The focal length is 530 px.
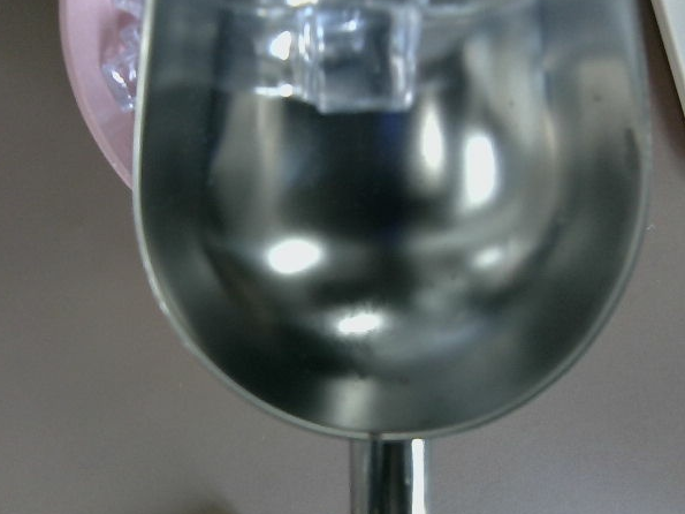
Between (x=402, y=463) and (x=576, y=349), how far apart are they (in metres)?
0.059

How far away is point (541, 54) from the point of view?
0.170 metres

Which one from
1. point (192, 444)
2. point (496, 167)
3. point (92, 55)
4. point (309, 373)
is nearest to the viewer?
point (309, 373)

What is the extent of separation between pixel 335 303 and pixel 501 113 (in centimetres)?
8.1

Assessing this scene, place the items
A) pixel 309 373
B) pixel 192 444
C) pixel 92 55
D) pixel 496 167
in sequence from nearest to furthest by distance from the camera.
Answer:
pixel 309 373 → pixel 496 167 → pixel 92 55 → pixel 192 444

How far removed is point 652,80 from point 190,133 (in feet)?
1.016

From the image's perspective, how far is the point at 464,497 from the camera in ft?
1.045

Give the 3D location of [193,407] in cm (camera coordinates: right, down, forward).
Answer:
(-8.1, 8.2, 28.9)

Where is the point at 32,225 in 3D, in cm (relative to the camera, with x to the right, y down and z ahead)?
(-16.0, -1.6, 27.3)

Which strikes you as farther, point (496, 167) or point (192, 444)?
point (192, 444)

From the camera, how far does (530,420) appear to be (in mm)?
325

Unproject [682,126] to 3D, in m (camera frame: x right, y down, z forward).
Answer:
(0.217, -0.084, 0.342)

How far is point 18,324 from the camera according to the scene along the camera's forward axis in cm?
27.3

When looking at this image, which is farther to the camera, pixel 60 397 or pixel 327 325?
pixel 60 397

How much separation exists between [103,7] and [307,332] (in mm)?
222

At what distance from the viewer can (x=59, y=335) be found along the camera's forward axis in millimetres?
276

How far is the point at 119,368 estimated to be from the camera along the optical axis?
0.925 feet

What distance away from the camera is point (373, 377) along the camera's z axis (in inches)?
5.60

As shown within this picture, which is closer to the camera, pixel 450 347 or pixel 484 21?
pixel 450 347

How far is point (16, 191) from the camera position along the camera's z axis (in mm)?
271

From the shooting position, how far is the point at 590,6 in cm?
16.8

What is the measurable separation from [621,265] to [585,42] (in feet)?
0.230

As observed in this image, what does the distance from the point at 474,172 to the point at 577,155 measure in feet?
0.102
